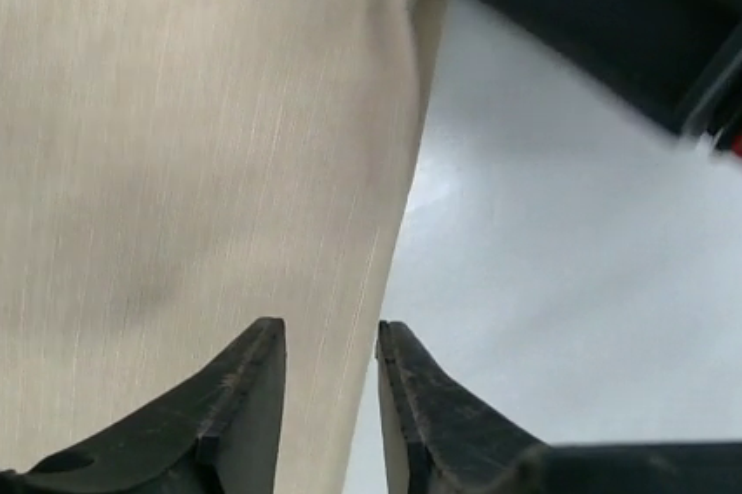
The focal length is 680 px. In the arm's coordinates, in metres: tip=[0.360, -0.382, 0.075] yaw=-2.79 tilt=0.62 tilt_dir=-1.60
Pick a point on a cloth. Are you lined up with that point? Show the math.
Cloth: pixel (110, 94)
Spot straight below the gripper: (287, 253)
Gap right in the picture ≈ -0.044 m
Gap up in the picture ≈ 0.048 m
Picture right, in the arm's axes = (cos(yaw), sin(yaw)) = (cos(-2.79), sin(-2.79)) = (-0.939, -0.344)
Picture up, in the arm's axes = (-sin(yaw), cos(yaw)) = (0.344, -0.939)
Move = gap right · picture right + gap up · picture up = -0.044 · (-0.939, -0.344) + 0.048 · (0.344, -0.939) = (0.058, -0.030) m
New position = tip + move = (0.360, -0.382) + (0.058, -0.030) = (0.418, -0.412) m
Length of the move = √(0.058² + (-0.030)²) = 0.065 m
Lined up (within 0.02 m)? 0.065 ≥ 0.02, so no
